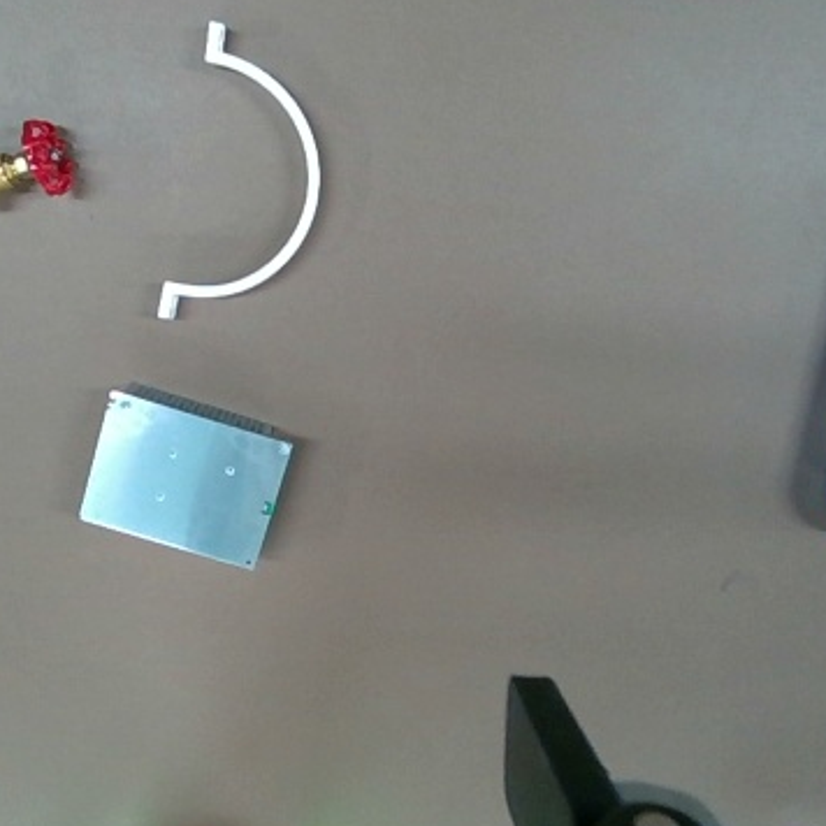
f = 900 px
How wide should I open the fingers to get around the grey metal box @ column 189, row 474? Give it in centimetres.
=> 13.0 centimetres.
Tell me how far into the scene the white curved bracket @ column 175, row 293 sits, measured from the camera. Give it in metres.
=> 0.615 metres.
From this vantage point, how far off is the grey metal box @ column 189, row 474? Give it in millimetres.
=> 625 millimetres.
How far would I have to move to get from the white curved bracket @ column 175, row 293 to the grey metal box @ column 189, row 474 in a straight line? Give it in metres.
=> 0.125 metres.
